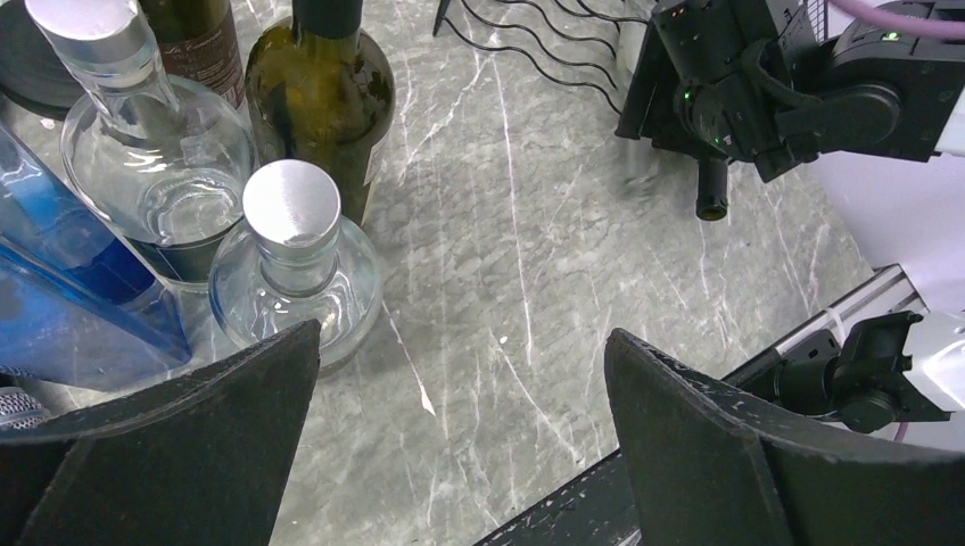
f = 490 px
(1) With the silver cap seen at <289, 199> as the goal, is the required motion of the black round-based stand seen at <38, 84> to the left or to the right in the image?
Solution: Right
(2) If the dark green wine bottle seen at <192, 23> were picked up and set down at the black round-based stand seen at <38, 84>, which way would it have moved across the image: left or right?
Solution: Left
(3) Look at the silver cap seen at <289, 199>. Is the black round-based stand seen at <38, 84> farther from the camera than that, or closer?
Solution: Farther
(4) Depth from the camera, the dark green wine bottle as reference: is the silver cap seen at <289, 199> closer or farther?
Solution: Closer
